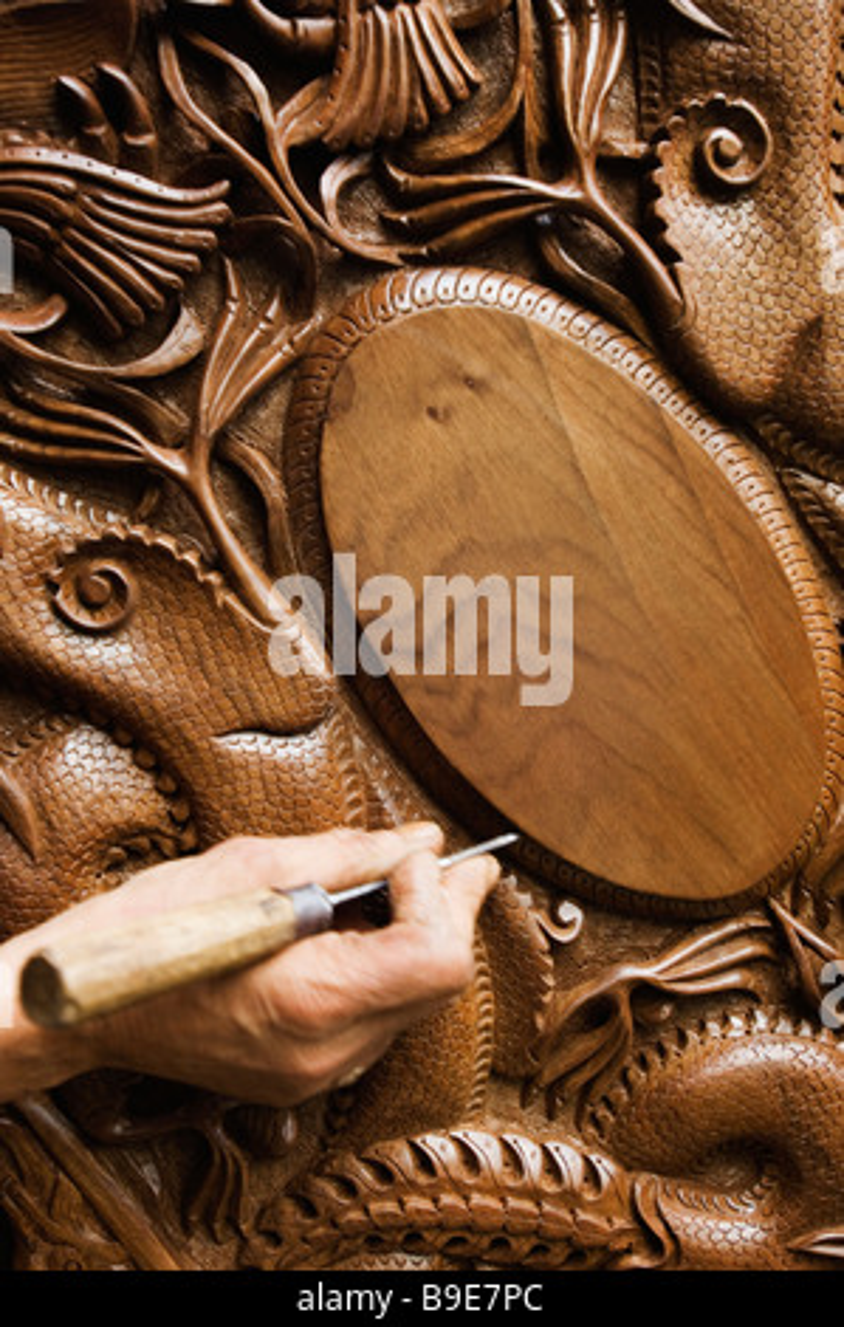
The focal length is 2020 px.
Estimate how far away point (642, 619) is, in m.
1.01
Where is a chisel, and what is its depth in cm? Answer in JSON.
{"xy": [184, 947], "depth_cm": 75.1}
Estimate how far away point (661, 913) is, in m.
1.02
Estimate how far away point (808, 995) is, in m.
1.04
